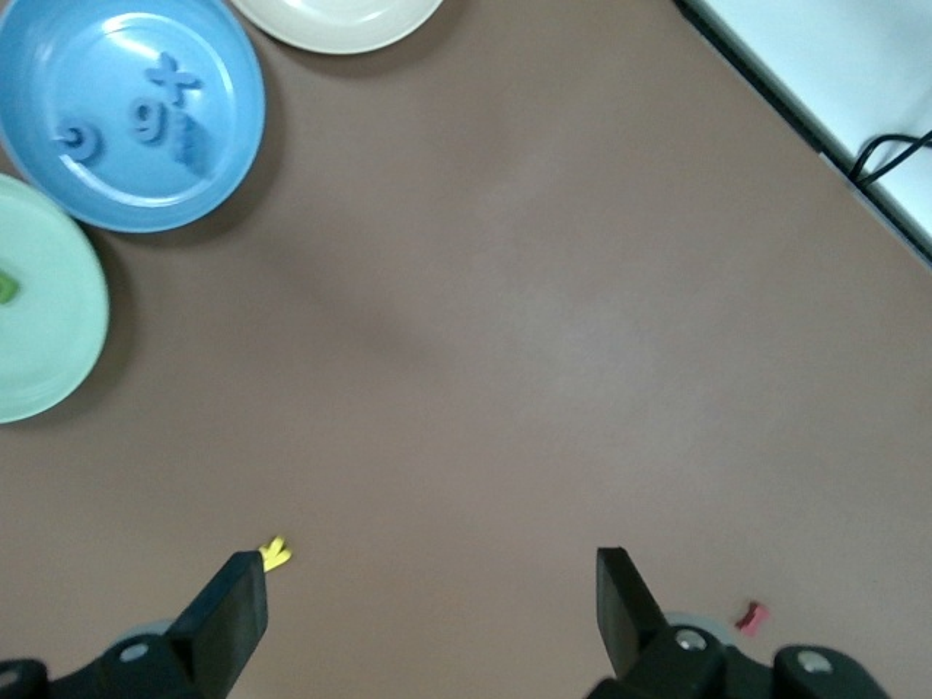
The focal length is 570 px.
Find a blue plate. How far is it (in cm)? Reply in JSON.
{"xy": [134, 101], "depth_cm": 43.5}
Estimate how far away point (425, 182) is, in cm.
46.9
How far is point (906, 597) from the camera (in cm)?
55.4
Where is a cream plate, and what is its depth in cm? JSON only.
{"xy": [315, 25], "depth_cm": 44.0}
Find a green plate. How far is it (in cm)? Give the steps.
Location: (53, 284)
Edge pixels: (54, 204), (54, 404)
Size in pixels = 404 − 204 = 200 px
Actual size ≈ 15.9 cm
Depth = focal length × actual size / size in pixels = 570 × 15.9 / 200 = 45.3 cm
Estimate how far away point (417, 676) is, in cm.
53.2
